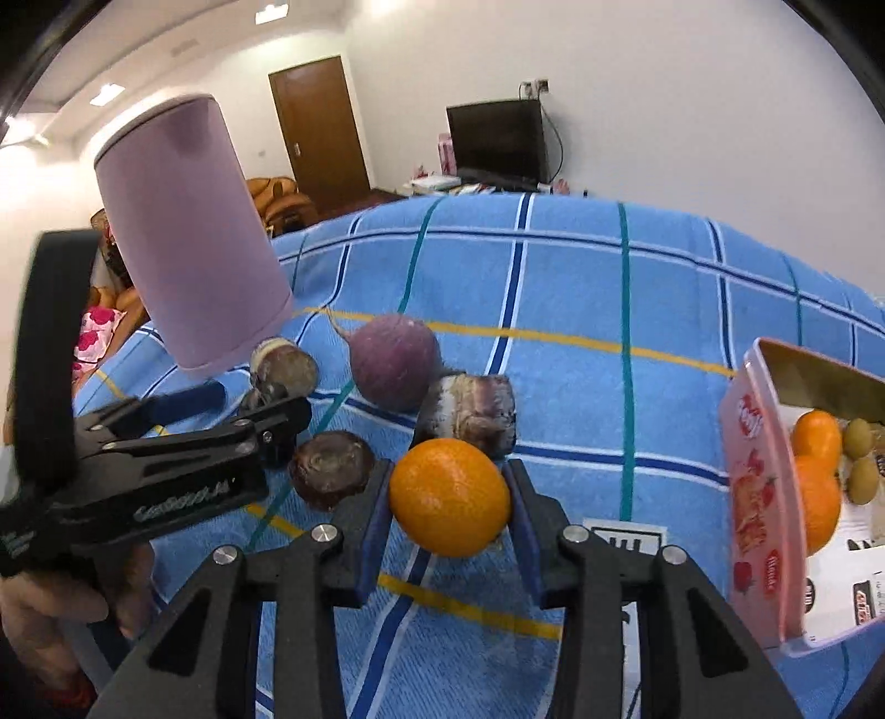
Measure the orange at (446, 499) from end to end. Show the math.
True span ≈ 3.4 cm
Edges: (409, 537), (488, 458)
Apparent span = √((488 − 409)² + (537 − 458)²) = 112 px
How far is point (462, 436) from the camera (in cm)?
13.4
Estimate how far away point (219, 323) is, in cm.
22.4
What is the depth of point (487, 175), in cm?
166.3
